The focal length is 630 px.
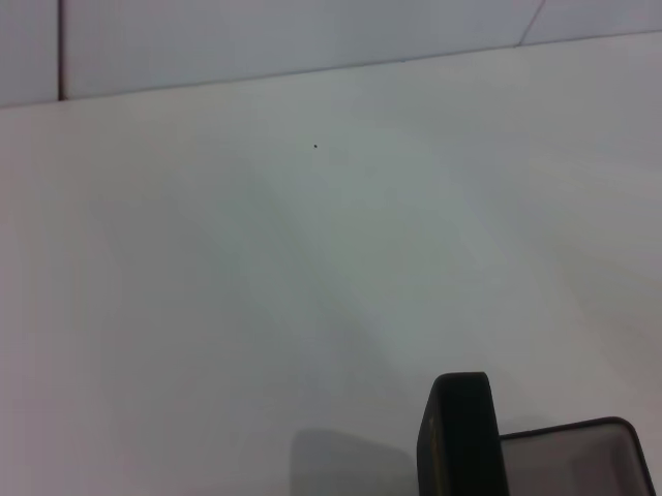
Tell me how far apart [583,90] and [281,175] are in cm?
31.4

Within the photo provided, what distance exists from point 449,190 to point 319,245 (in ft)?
0.376

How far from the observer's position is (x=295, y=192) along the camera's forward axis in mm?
413

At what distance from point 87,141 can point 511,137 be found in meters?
0.316

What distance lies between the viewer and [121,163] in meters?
0.403

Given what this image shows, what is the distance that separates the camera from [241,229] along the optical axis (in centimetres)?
39.0

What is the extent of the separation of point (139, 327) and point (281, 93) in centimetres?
20.7

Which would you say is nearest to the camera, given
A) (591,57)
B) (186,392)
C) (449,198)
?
(186,392)

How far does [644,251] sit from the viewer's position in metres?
0.455

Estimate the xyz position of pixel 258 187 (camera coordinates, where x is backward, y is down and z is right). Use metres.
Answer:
(-0.409, -0.041, -0.043)

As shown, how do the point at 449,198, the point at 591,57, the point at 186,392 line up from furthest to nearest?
the point at 591,57, the point at 449,198, the point at 186,392

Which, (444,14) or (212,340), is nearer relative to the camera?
(212,340)

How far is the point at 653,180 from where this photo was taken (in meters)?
0.509

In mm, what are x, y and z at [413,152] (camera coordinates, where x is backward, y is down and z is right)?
(-464, -72, 66)

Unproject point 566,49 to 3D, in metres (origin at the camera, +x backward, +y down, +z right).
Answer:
(-0.606, -0.192, 0.230)

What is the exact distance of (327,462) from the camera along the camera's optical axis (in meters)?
0.335

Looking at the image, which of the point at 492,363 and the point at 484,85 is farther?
the point at 484,85

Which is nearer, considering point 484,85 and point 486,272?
point 486,272

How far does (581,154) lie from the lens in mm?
509

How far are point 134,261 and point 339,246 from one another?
124 mm

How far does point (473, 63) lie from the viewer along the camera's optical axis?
0.551m

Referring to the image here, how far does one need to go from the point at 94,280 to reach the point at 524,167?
319mm

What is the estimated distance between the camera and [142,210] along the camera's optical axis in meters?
0.390
